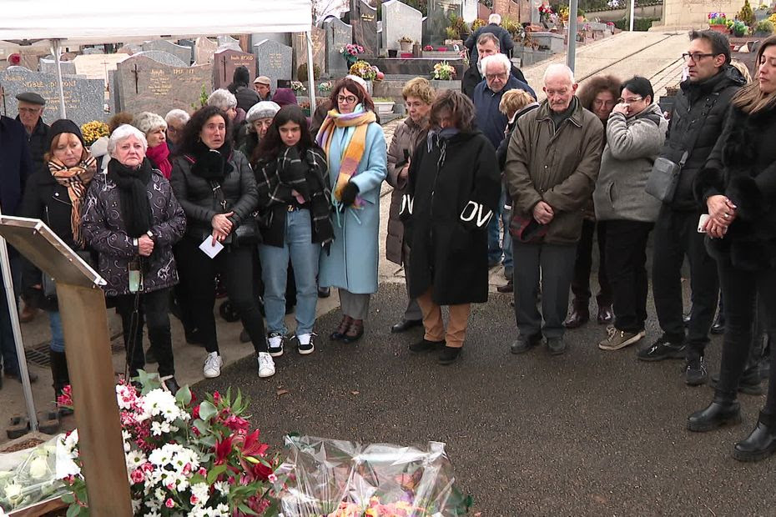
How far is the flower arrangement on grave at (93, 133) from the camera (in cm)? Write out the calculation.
Endpoints: (82, 136), (108, 127)
Real span ≈ 28.4 cm
Span in the image = √((108 − 82)² + (136 − 127)²) = 28 px
Focal length ≈ 800 px
Depth = focal length × real span / span in the image = 800 × 28.4 / 28 = 811.4 cm
